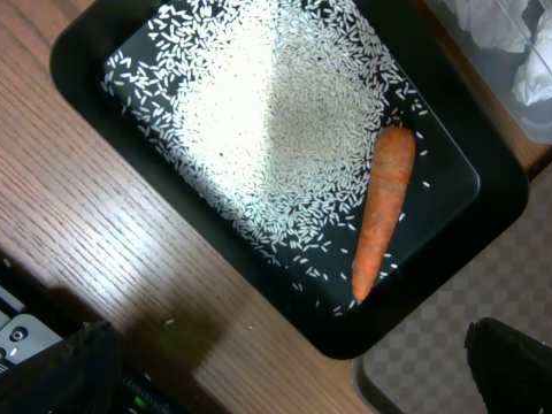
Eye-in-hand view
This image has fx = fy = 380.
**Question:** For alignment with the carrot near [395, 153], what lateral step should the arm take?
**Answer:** Right by 69mm.

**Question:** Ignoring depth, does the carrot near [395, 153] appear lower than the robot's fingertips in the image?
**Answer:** No.

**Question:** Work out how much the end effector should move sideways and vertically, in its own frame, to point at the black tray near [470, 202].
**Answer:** Right by 141mm and down by 53mm.

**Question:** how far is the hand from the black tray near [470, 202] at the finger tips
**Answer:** 245mm.

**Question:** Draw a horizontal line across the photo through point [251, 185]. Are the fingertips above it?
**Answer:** No.

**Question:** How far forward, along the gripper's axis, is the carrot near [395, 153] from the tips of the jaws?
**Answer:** 169mm.

